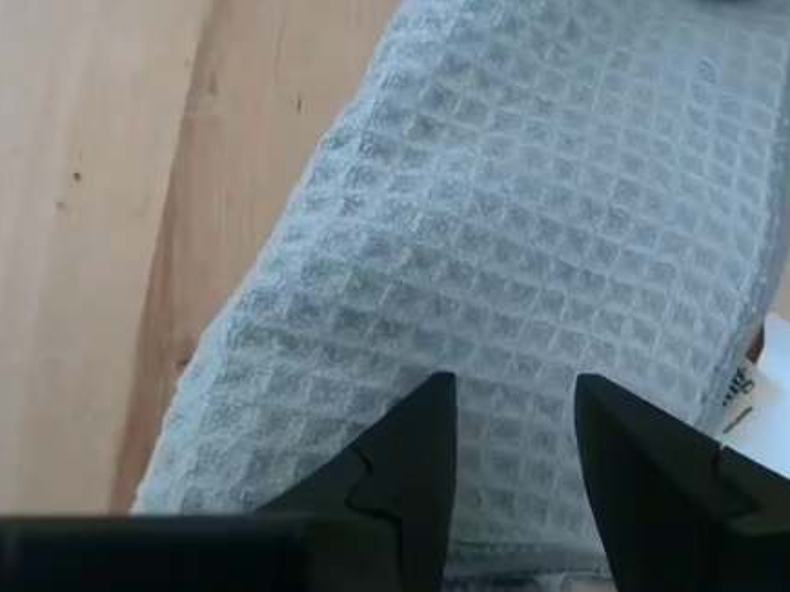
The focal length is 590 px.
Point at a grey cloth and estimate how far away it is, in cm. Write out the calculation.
Location: (530, 239)
Edge pixels: (314, 157), (736, 359)
Size in the image = √((736 - 314)² + (359 - 157)²) = 468 px
Physical size ≈ 10.3 cm
Distance = focal length · physical size / size in the image = 590 · 10.3 / 468 = 13.0 cm
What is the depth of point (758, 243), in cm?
14.2
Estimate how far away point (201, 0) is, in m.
0.135
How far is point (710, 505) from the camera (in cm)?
6.0
